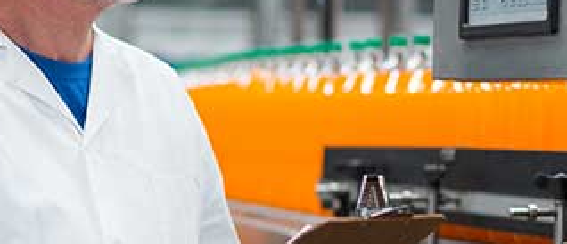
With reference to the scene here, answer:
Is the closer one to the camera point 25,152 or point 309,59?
point 25,152

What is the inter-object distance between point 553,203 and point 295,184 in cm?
163

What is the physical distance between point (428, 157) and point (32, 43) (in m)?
0.68

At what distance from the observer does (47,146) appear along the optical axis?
1984 millimetres

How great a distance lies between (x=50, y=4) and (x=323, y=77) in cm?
139

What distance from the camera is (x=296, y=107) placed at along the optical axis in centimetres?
340

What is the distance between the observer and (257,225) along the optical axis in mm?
3337

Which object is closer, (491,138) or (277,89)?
(491,138)

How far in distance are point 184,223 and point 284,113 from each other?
1.44 m

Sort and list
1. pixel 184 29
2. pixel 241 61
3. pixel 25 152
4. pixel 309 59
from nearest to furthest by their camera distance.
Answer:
pixel 25 152 < pixel 309 59 < pixel 241 61 < pixel 184 29

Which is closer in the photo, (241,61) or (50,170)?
(50,170)

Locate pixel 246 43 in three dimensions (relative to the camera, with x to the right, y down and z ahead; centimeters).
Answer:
(-34, -73, 1407)

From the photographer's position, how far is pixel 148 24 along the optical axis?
47.7 feet

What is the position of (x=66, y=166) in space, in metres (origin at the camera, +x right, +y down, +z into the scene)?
(-0.28, 0.06, 1.98)

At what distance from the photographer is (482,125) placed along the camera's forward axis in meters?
2.39

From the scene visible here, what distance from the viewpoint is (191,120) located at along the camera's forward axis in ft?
7.23

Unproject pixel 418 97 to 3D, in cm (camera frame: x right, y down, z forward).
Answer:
(24, -4, 265)

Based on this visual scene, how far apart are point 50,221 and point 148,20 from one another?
1269cm

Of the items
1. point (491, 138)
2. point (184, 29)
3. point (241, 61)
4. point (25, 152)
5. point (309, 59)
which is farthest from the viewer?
point (184, 29)

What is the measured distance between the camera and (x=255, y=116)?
3776 millimetres

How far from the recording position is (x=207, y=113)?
4348mm

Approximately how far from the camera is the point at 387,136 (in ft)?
9.21

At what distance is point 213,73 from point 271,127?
1.16m
